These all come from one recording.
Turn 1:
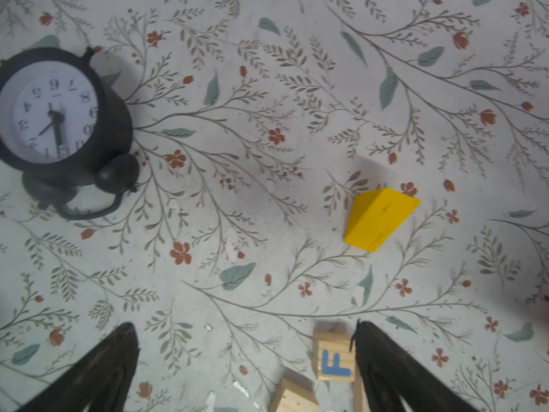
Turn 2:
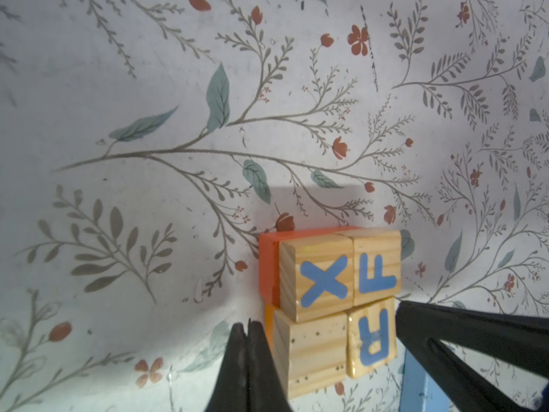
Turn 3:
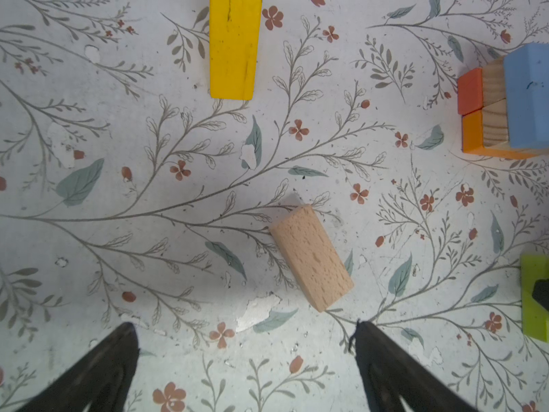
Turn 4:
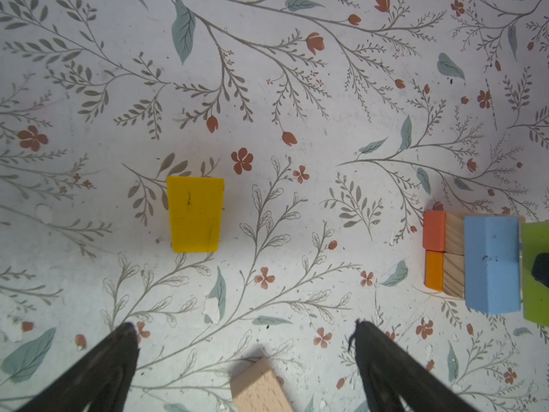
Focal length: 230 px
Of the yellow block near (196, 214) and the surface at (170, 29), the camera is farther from the surface at (170, 29).
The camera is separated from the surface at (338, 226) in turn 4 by 18.5 cm.
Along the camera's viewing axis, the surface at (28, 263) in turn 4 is 12.1 cm out.
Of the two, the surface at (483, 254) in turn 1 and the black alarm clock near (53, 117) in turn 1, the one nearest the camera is the black alarm clock near (53, 117) in turn 1.
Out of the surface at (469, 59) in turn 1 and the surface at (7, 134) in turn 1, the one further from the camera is the surface at (469, 59) in turn 1.
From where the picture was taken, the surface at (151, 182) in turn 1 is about 19.0 cm away.
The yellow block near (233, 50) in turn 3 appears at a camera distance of 13.9 cm.
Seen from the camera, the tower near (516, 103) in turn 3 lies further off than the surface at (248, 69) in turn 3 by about 2.5 cm.
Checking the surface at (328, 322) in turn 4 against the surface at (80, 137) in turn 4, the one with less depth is the surface at (80, 137) in turn 4.
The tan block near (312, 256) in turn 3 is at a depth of 15.1 cm.
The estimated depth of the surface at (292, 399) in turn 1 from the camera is 18.2 cm.
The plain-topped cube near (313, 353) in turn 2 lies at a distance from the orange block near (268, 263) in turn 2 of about 3.8 cm.
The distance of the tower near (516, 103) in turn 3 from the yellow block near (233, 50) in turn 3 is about 18.9 cm.
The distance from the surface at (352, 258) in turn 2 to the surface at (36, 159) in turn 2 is 13.0 cm.
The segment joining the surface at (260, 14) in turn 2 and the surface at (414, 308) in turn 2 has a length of 15.7 cm.
